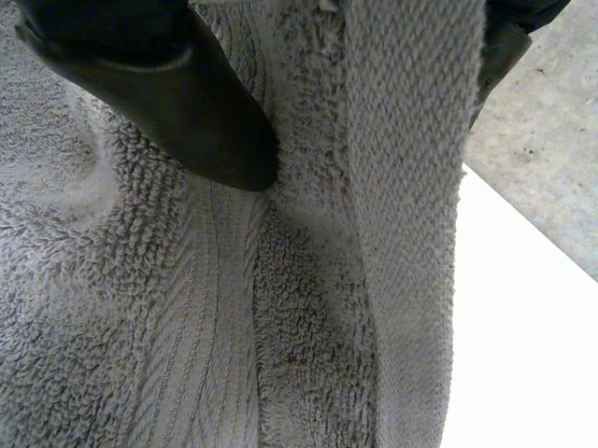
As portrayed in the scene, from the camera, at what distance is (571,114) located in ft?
1.721

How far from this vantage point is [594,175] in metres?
0.522

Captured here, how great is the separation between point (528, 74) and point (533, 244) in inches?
10.03

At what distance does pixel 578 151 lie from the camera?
52.8 cm

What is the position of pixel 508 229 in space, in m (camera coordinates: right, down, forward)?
(0.305, 0.012, 0.523)

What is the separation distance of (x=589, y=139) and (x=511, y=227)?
0.163 metres

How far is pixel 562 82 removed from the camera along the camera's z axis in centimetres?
52.3

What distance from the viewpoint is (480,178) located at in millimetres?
599

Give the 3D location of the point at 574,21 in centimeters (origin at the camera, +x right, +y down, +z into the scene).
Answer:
(38.3, -27.6, 50.3)

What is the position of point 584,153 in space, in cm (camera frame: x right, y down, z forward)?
(41.6, -9.7, 52.4)

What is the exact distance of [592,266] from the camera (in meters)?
0.544

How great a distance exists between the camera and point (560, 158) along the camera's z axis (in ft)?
1.781

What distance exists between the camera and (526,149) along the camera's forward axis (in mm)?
568

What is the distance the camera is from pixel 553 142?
54.4 centimetres

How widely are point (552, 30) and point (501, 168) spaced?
0.203 meters
